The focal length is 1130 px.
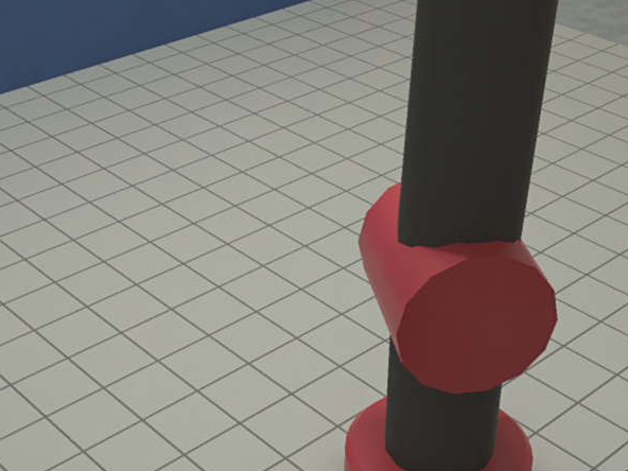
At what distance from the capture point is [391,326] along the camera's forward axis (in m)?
0.60

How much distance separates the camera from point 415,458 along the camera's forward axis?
668mm

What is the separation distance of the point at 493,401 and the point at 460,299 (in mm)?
99

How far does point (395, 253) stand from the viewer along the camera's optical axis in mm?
614

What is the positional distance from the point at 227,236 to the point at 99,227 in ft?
0.38

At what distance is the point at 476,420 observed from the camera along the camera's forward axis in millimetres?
653

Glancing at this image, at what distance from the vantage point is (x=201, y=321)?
87.0 cm

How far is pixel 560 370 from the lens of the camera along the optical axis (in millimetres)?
820

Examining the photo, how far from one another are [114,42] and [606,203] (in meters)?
0.60

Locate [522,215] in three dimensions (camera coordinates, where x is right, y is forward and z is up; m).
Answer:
(0.111, 0.602, 0.010)

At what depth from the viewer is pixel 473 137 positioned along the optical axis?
556 mm

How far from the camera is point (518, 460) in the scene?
0.69 meters

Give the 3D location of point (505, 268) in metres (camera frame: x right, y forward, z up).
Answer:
(0.098, 0.581, -0.017)

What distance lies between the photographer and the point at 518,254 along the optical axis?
0.59 metres

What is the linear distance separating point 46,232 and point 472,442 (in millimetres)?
476

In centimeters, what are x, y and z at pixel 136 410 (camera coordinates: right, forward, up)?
(-12.3, 77.9, -12.1)
